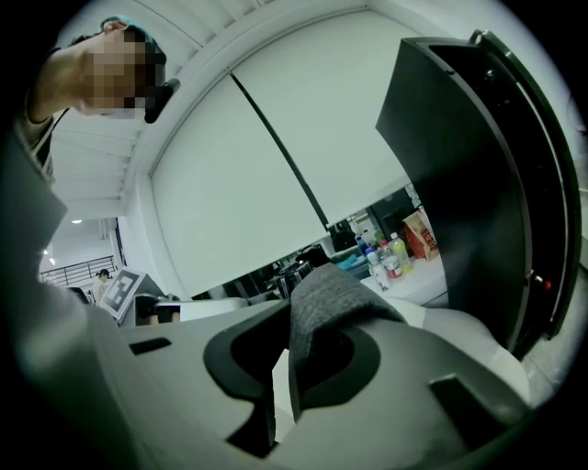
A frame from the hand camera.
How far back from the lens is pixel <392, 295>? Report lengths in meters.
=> 0.506 m
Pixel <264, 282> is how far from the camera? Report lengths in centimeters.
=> 124.3 cm
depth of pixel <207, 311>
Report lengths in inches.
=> 4.5 in
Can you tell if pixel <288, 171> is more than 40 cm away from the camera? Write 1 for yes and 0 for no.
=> 1
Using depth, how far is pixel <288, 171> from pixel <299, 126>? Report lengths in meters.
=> 0.289 m
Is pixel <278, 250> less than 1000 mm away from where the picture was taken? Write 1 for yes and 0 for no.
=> 1
